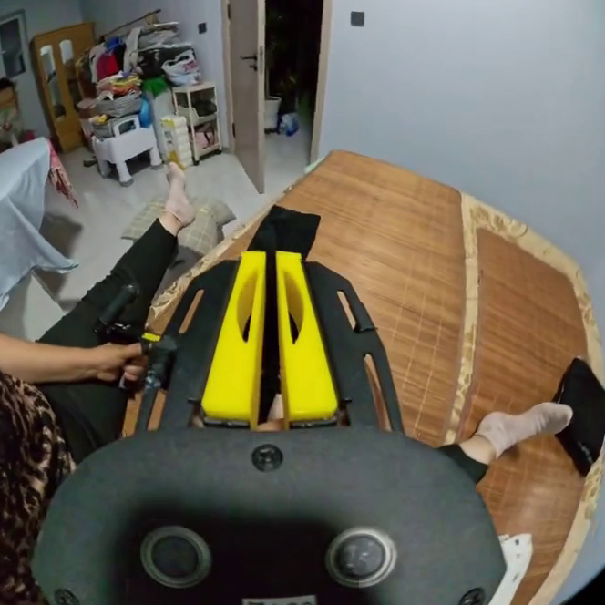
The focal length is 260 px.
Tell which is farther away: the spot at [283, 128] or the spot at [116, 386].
the spot at [283, 128]
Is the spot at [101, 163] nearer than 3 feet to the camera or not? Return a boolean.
false
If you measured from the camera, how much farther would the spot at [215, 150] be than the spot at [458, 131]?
3.0 feet
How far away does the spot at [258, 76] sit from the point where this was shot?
4.0 feet
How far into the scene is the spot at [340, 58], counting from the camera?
4.4 feet
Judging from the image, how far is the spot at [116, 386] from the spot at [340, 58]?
7.5 feet
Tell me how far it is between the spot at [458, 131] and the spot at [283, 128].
7.5 feet
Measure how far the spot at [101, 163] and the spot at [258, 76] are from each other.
6.2 feet
